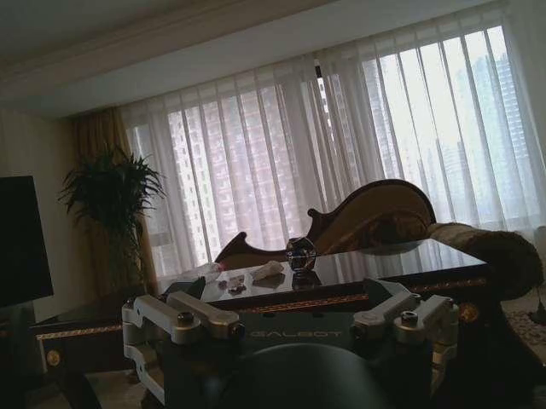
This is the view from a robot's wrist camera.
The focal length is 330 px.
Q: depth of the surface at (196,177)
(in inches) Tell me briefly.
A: Along the camera's viewing axis, the surface at (196,177) is 126.1 inches out.
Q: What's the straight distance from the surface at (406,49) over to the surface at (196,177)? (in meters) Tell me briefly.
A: The surface at (406,49) and the surface at (196,177) sit about 2.196 meters from each other.
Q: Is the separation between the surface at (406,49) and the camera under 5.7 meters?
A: yes
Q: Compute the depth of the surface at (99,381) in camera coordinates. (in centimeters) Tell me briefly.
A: Along the camera's viewing axis, the surface at (99,381) is 245.1 centimeters out.
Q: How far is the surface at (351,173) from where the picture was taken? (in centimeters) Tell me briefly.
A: The estimated depth of the surface at (351,173) from the camera is 295.1 centimeters.
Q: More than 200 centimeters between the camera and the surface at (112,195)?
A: yes
